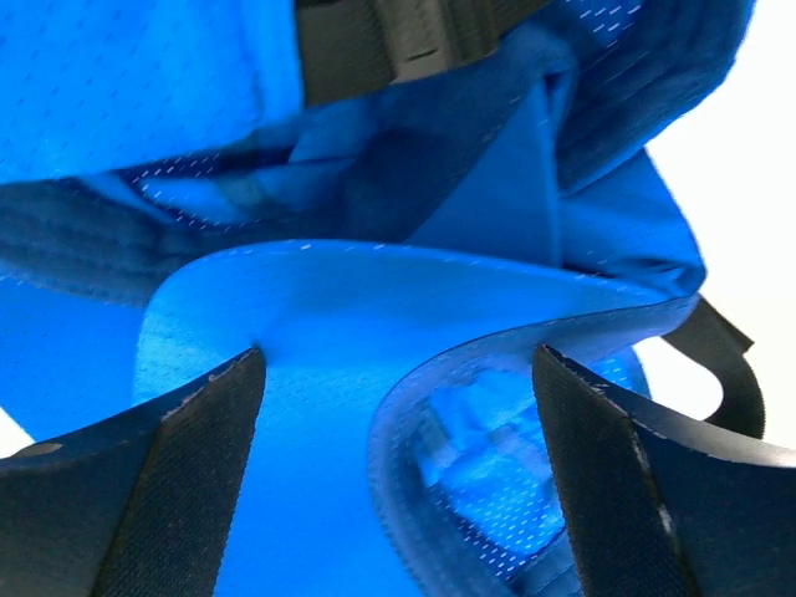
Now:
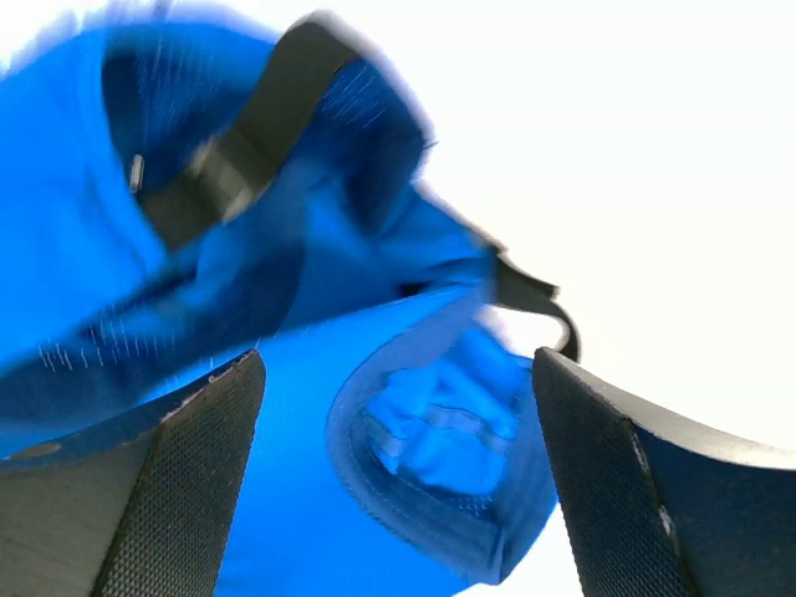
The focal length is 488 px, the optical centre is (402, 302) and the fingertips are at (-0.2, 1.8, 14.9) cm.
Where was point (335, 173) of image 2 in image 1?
[571, 75]
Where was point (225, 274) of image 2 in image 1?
[330, 167]
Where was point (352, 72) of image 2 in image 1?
out of view
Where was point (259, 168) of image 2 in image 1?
[476, 26]
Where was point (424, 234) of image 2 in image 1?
[635, 211]
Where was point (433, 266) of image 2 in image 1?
[631, 259]
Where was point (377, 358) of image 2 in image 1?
[494, 342]
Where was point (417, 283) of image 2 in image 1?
[595, 271]
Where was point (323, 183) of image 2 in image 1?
[544, 86]
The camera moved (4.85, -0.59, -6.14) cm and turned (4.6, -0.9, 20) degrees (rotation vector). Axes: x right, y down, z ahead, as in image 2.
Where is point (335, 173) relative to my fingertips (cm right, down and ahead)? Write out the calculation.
In image 1: (571, 75)
Lens distortion: small
With the camera's turn undone = (571, 75) rotated by (-4.6, 0.9, -20) degrees = (495, 76)
Parallax in x = 495 - 335 = 160 px
Pixels from centre = 495 - 402 = 93 px
Depth = (focal length · move right - pixels from centre · move ahead) / parallax = (488 · 4.85 - 93 · (-6.14)) / 160 = (2366.8 - (-571.02)) / 160 = 2937.82 / 160 = 18.4 cm
Right of the camera = (x - centre x) · depth / focal length = (335 - 402) · 18.4 / 488 = -2.5 cm
Down from the camera = (y - centre y) · depth / focal length = (173 - 302) · 18.4 / 488 = -4.9 cm
Offset = (right, down, depth) - fingertips = (-2.5, -4.9, 18.4) - (-0.2, 1.8, 14.9) = (-2.3, -6.7, 3.5) cm
If I closed now, would that point be between the fingertips? no
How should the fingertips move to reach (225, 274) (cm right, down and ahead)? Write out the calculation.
In image 1: (330, 167)
Lens distortion: small
With the camera's turn undone = (330, 167) rotated by (-4.6, 0.9, -20) degrees = (304, 238)
Parallax in x = 304 - 225 = 79 px
Pixels from centre = 304 - 402 = -98 px
Depth = (focal length · move right - pixels from centre · move ahead) / parallax = (488 · 4.85 - (-98) · (-6.14)) / 79 = (2366.8 - 601.72) / 79 = 1765.08 / 79 = 22.3 cm
Right of the camera = (x - centre x) · depth / focal length = (225 - 402) · 22.3 / 488 = -8.1 cm
Down from the camera = (y - centre y) · depth / focal length = (274 - 302) · 22.3 / 488 = -1.3 cm
Offset = (right, down, depth) - fingertips = (-8.1, -1.3, 22.3) - (-0.2, 1.8, 14.9) = (-7.9, -3.1, 7.4) cm
If I closed now, would that point be between the fingertips? no
